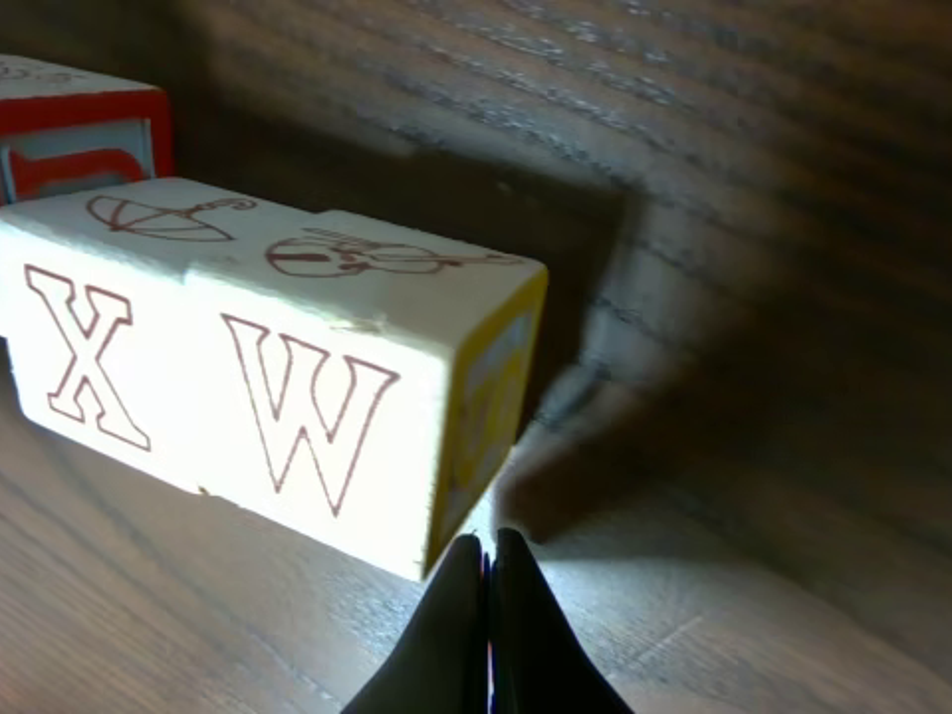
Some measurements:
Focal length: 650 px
Give me the width of the violin block @ (270,348), please. Use centimetres. 3.7
What's the end-to-end length of the violin block @ (270,348) (centimetres)? 6.3
what is distance between the brown drawing @ (328,254) and the violin block @ (270,348)
Use centimetres. 1.4
Guess how far the violin block @ (270,348) is from the lens. Use centimetres. 6.4
